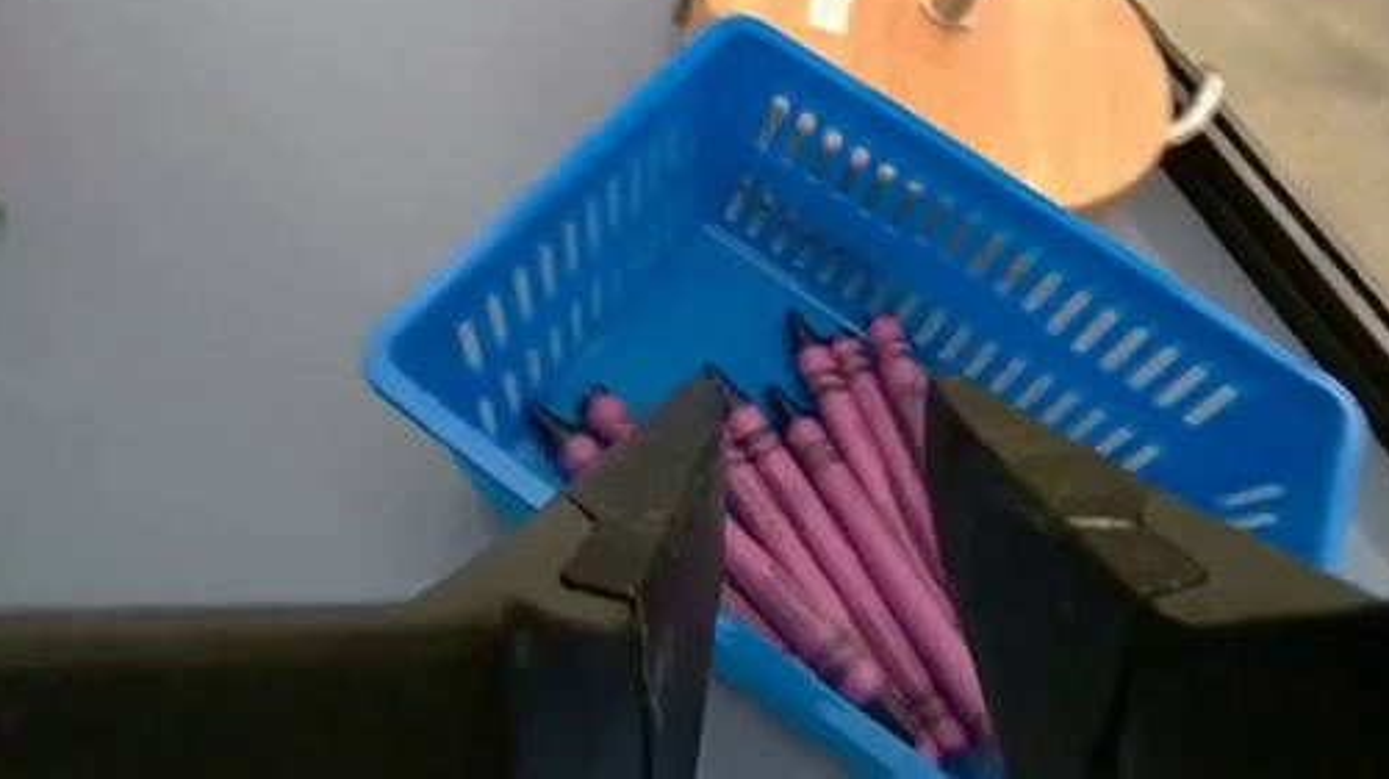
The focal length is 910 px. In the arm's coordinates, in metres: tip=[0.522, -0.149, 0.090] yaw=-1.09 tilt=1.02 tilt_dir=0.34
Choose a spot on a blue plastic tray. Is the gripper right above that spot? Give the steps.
Blue plastic tray: at (766, 195)
Going straight down, the gripper lands at: (688, 631)
Offset right in the picture ≈ 0.011 m
Offset up in the picture ≈ 0.096 m
Picture right, in the arm's axes = (cos(yaw), sin(yaw)) = (cos(-1.09), sin(-1.09)) = (0.462, -0.887)
Picture up, in the arm's axes = (-sin(yaw), cos(yaw)) = (0.887, 0.462)
Move = offset right × picture right + offset up × picture up = 0.011 × (0.462, -0.887) + 0.096 × (0.887, 0.462) = (0.090, 0.035) m
Goal = tip + move = (0.522, -0.149) + (0.090, 0.035) = (0.612, -0.114) m
Length of the move = √(0.090² + 0.035²) = 0.097 m
Lined up (within 0.02 m)? 0.097 ≥ 0.02, so no
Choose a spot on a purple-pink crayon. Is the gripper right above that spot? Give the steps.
Purple-pink crayon: at (932, 630)
Going straight down, the gripper lands at: (688, 631)
Offset right in the picture ≈ 0.046 m
Offset up in the picture ≈ 0.000 m
Picture right, in the arm's axes = (cos(yaw), sin(yaw)) = (cos(-1.09), sin(-1.09)) = (0.462, -0.887)
Picture up, in the arm's axes = (-sin(yaw), cos(yaw)) = (0.887, 0.462)
Move = offset right × picture right + offset up × picture up = 0.046 × (0.462, -0.887) + 0.000 × (0.887, 0.462) = (0.021, -0.041) m
Goal = tip + move = (0.522, -0.149) + (0.021, -0.041) = (0.543, -0.190) m
Length of the move = √(0.021² + (-0.041)²) = 0.046 m
Lined up (within 0.02 m)? 0.046 ≥ 0.02, so no
